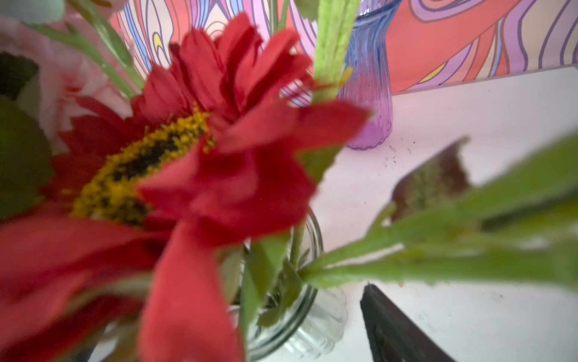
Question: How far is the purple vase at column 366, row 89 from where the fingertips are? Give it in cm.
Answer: 32.9 cm

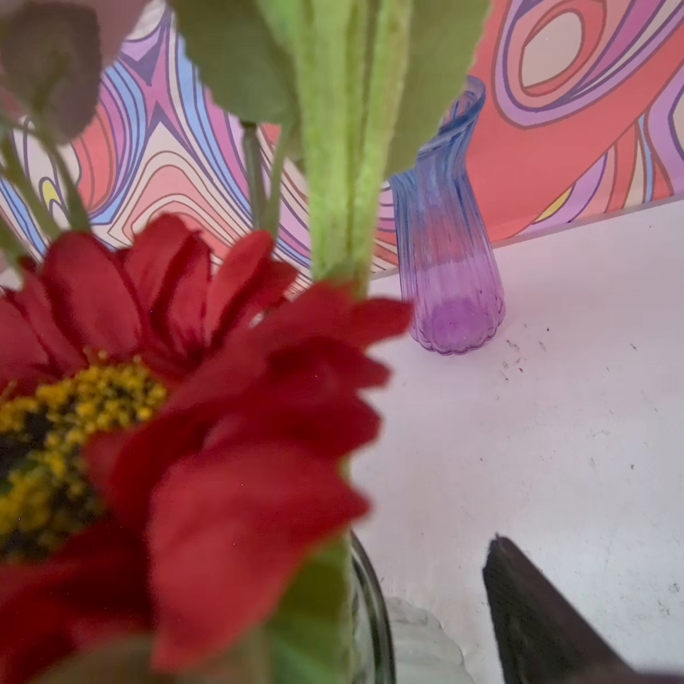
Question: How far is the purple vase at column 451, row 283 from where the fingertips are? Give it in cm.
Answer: 29.9 cm

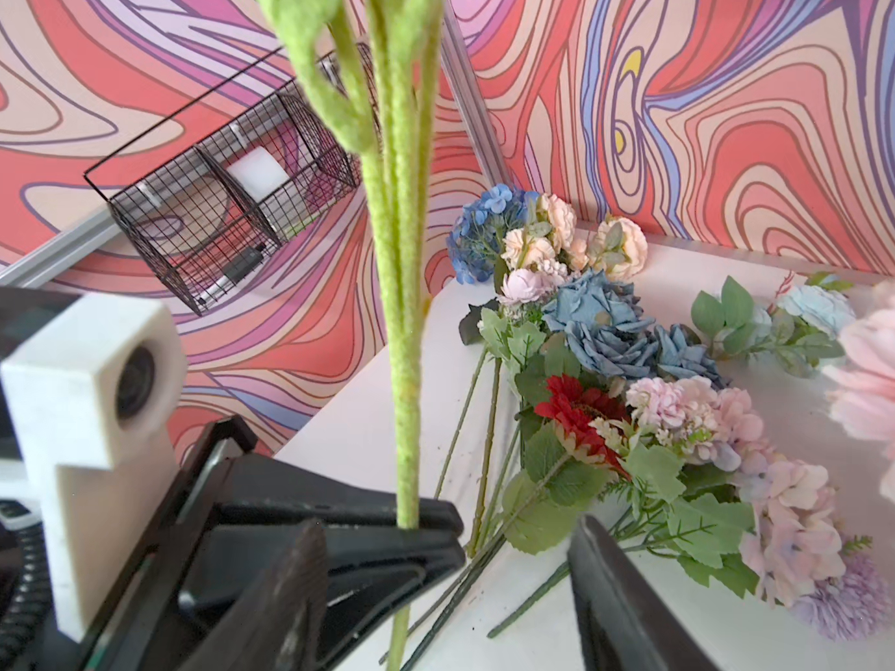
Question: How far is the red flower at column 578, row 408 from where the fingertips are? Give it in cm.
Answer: 29.6 cm

